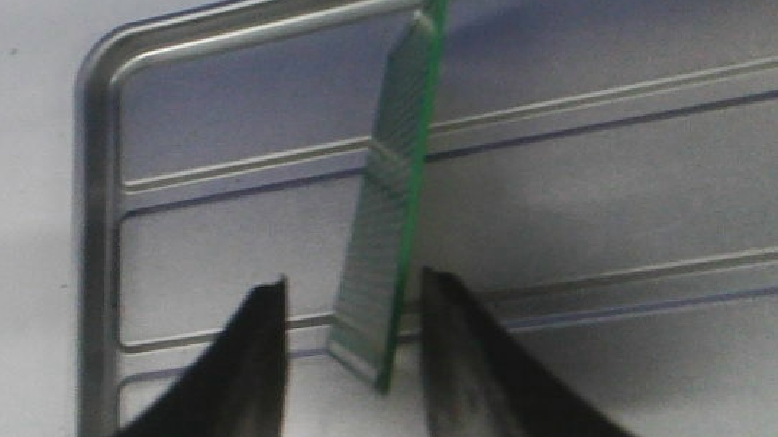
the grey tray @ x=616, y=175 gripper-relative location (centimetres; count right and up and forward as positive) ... [6.4, 0.1, 6.3]
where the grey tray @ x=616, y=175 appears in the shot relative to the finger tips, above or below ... above
